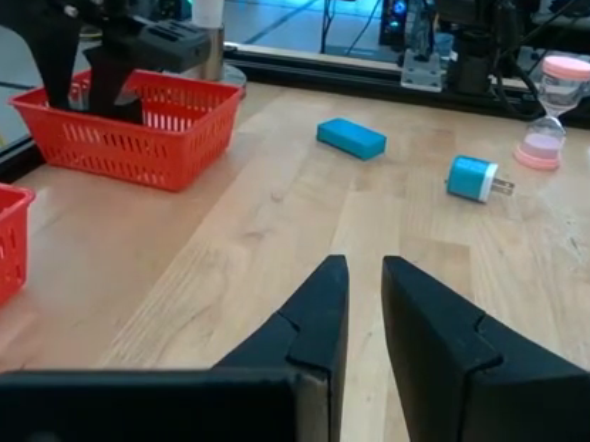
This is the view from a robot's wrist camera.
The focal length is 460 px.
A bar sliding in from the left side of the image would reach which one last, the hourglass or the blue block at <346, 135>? the hourglass
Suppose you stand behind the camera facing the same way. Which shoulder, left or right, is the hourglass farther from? left
